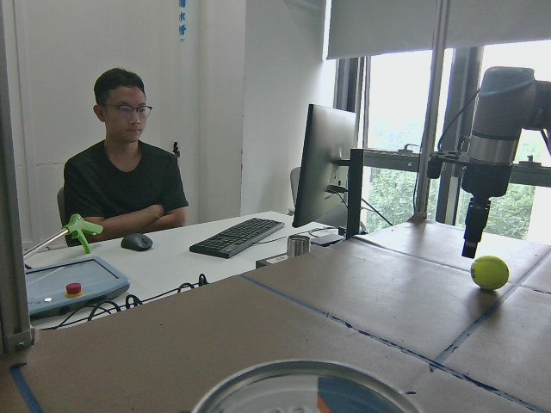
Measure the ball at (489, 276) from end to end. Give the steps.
Physical size ≈ 6.4 cm
Opposite edges: (489, 255), (489, 289)
Size in the image = 289 - 255 = 34 px
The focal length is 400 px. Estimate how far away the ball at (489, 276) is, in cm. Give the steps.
Depth = focal length * physical size / size in the image = 400 * 6.4 / 34 = 75.3 cm
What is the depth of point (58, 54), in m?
2.271
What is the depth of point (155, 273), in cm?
105.3
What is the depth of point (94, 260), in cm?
104.7
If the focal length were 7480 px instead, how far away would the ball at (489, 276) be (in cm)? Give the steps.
Depth = focal length * physical size / size in the image = 7480 * 6.4 / 34 = 1408.0 cm
